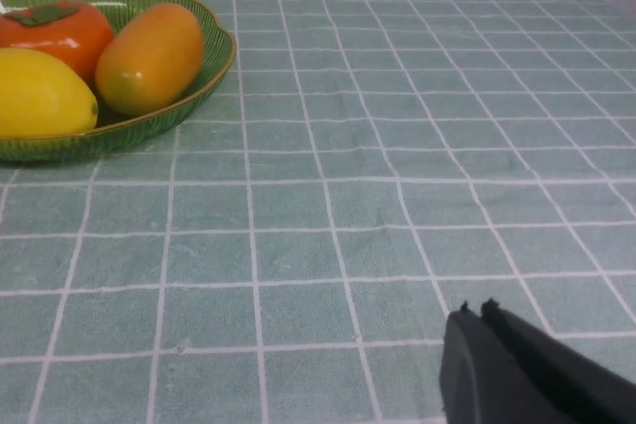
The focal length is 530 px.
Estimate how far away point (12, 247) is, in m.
0.295
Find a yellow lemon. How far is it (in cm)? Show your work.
Position in the image: (16, 95)
Edge pixels: (20, 48), (20, 137)
Size in the image = 137 − 48 = 89 px
Physical size ≈ 5.7 cm
Distance = focal length × physical size ÷ size in the image = 530 × 5.7 ÷ 89 = 33.9 cm
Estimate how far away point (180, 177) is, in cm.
34.6
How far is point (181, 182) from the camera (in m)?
0.342
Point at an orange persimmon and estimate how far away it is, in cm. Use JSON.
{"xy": [63, 28], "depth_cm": 37.5}
